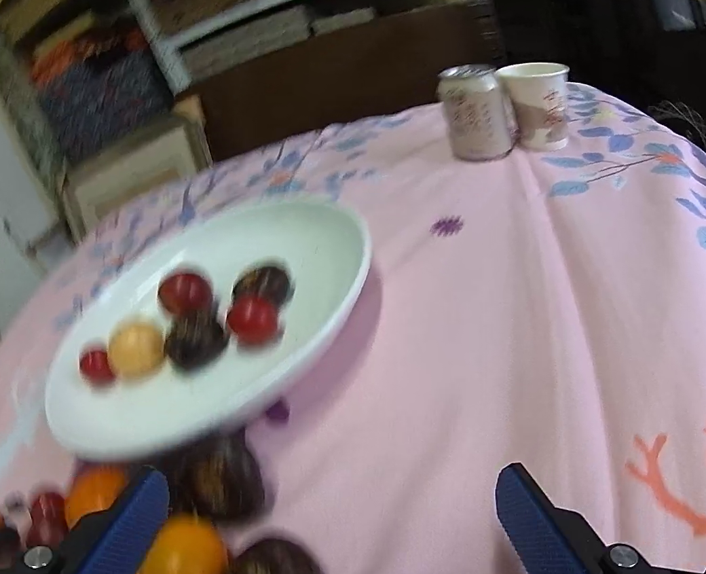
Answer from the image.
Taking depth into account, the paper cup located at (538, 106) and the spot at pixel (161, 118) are 46 inches apart.
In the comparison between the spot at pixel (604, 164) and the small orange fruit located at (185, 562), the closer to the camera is the small orange fruit located at (185, 562).
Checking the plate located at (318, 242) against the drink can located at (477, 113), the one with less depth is the plate.
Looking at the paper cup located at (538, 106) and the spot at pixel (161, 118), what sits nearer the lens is the paper cup located at (538, 106).
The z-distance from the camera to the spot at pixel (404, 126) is 20 inches.
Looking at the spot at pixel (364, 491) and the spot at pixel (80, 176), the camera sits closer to the spot at pixel (364, 491).
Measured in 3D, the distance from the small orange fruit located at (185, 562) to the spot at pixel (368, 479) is 3 inches.
